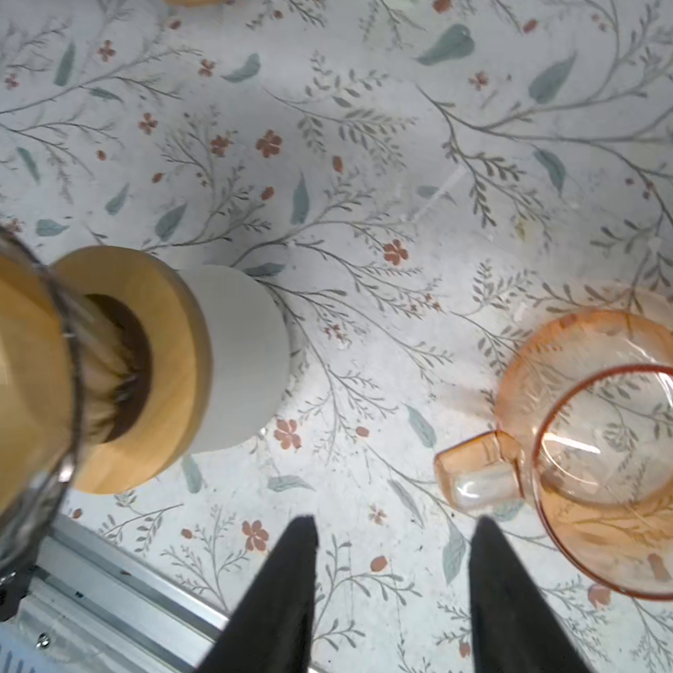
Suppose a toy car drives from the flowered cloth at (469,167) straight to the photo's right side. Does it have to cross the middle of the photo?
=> No.
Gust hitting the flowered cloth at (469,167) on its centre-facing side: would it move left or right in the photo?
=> Right.
